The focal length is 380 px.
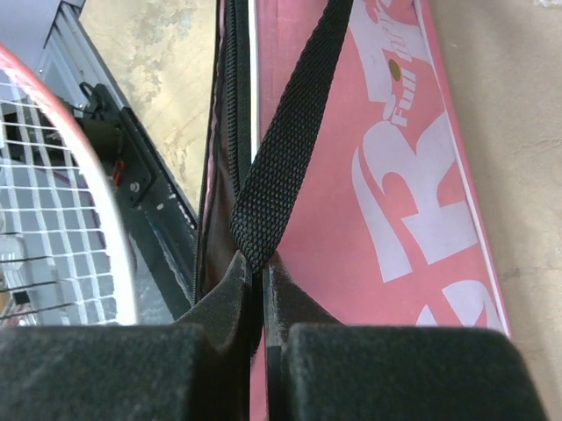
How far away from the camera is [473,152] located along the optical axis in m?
0.296

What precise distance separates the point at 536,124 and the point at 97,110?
560mm

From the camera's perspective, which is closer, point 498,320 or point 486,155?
point 498,320

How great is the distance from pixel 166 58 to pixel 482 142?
15.37 inches

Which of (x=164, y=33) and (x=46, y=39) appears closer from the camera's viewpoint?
(x=164, y=33)

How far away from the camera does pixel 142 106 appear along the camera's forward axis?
20.74 inches

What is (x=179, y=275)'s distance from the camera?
1.604ft

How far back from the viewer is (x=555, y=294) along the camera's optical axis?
272mm

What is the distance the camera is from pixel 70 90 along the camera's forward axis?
24.94 inches

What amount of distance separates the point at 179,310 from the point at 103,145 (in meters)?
0.249

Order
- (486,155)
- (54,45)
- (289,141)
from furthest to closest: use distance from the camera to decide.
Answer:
(54,45), (486,155), (289,141)

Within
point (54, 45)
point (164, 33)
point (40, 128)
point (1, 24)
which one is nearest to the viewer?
point (40, 128)

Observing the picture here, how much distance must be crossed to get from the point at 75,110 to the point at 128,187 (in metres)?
0.195

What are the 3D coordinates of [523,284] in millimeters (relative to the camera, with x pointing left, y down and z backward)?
(-176, 54, -282)

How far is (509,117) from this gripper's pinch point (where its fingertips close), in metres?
0.234

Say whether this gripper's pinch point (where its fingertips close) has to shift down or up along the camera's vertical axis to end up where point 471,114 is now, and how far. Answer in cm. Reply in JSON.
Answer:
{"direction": "up", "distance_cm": 9.1}

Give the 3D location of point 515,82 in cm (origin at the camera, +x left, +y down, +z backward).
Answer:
(-16.7, -9.2, -27.9)

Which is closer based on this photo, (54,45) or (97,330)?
(97,330)

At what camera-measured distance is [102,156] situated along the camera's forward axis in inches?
20.41

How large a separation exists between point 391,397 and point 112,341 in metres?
0.024

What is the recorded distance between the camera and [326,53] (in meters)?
0.133

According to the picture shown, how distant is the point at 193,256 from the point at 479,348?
1.524 feet

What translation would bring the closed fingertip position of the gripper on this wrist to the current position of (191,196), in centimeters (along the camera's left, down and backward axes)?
(10.4, -3.6, -32.9)

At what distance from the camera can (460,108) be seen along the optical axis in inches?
11.82

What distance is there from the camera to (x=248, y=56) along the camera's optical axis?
13.4 cm

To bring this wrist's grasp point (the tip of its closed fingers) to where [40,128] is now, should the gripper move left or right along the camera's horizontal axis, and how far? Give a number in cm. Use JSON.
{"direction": "left", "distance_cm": 27.0}

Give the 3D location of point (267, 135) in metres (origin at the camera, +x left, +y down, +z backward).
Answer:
(0.005, -0.024, -0.124)
